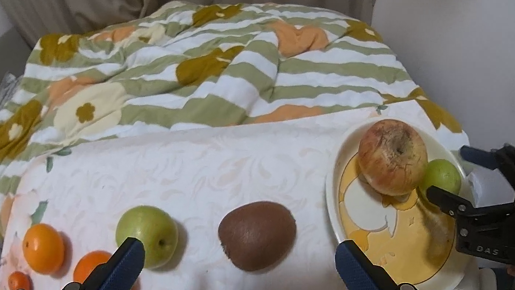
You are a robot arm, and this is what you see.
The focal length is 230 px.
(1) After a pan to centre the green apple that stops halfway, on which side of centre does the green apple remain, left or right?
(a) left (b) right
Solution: a
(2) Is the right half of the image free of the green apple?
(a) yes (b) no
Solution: a
